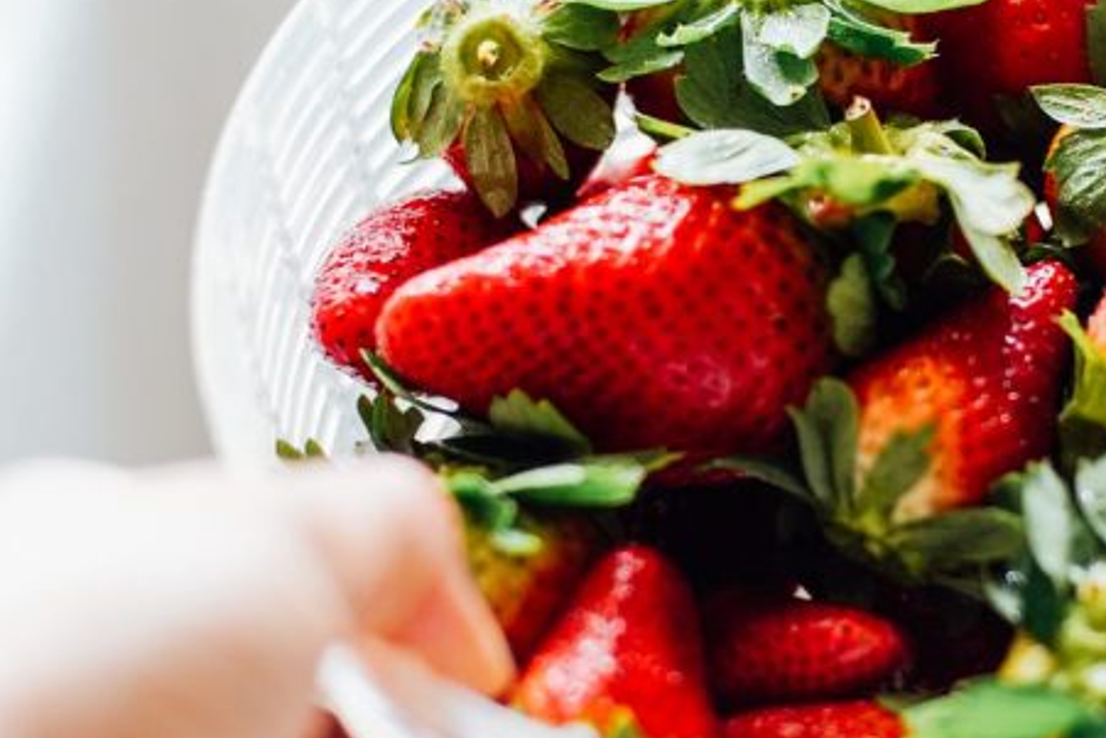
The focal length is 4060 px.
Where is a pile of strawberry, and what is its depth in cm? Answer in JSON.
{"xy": [947, 324], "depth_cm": 60.7}
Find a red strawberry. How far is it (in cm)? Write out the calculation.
Position in the image: (626, 322)
Endpoints: (381, 327), (822, 317)
Apparent span = √((822 - 381)² + (327 - 317)²) = 441 px
Actual span ≈ 6.5 cm
Distance from the camera = focal length · actual span / apparent span = 4060 · 6.5 / 441 = 59.8 cm
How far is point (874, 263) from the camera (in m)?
0.607
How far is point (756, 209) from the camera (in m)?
0.606
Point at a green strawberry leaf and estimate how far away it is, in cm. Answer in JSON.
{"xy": [989, 729], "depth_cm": 54.9}
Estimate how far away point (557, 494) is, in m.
0.587
